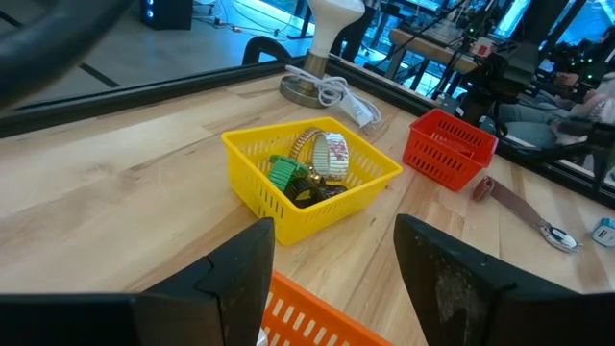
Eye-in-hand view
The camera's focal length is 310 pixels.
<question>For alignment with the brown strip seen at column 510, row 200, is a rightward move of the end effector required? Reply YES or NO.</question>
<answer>YES</answer>
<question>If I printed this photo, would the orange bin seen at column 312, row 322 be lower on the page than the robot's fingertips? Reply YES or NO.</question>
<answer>YES</answer>
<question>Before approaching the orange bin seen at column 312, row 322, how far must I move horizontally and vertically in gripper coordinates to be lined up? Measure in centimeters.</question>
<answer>0.9 cm to the left and 7.8 cm down</answer>
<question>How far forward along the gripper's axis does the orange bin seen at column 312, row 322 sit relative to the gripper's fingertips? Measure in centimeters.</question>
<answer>3.6 cm</answer>
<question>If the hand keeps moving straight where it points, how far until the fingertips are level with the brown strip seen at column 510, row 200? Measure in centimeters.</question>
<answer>30.9 cm</answer>
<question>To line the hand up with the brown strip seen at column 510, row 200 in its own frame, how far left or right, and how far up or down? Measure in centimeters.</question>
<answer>27.7 cm to the right and 12.8 cm down</answer>
